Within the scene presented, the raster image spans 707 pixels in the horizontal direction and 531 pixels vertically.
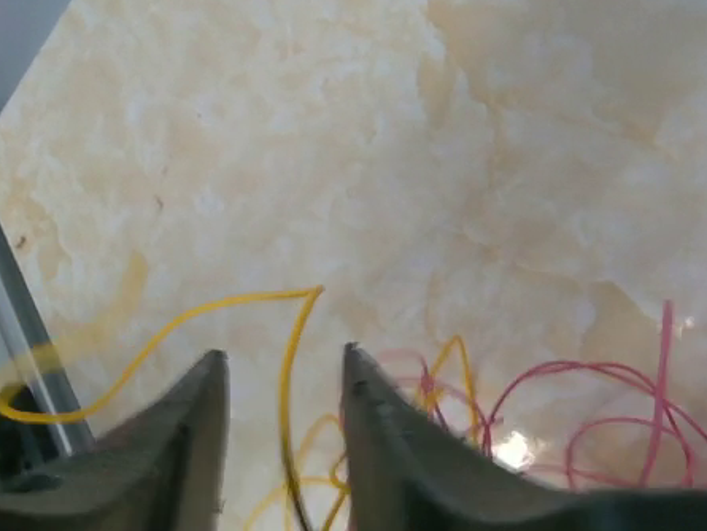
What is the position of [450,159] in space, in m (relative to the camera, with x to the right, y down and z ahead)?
(0.035, -0.039, 0.235)

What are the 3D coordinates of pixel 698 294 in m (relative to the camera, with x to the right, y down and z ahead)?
(0.103, 0.009, 0.195)

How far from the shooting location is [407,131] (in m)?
0.24

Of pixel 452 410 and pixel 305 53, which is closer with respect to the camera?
pixel 452 410

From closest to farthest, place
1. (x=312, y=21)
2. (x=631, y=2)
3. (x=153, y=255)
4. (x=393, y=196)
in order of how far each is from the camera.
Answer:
1. (x=631, y=2)
2. (x=393, y=196)
3. (x=312, y=21)
4. (x=153, y=255)

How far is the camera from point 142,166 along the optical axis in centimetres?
31.6

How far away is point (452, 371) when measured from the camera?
0.23 metres

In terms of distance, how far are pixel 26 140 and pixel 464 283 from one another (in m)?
0.29

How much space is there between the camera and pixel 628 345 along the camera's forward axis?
203 millimetres

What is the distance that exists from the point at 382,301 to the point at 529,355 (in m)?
0.06

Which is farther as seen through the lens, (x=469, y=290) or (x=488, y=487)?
(x=469, y=290)

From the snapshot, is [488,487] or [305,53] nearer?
[488,487]

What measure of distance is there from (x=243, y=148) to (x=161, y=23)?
9.1 cm

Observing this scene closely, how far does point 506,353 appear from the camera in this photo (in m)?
0.22

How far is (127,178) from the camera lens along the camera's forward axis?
1.049ft

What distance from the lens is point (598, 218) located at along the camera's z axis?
0.687 ft

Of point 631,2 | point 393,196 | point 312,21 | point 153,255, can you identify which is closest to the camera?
point 631,2

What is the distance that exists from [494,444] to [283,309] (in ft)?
0.33

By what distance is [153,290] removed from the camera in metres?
0.31

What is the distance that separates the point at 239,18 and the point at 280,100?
0.05 m

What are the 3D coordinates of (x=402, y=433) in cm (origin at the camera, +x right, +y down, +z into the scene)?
(0.7, 2.5, 9.4)

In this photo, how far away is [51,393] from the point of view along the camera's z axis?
34.0 cm

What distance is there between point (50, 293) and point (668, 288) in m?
0.31
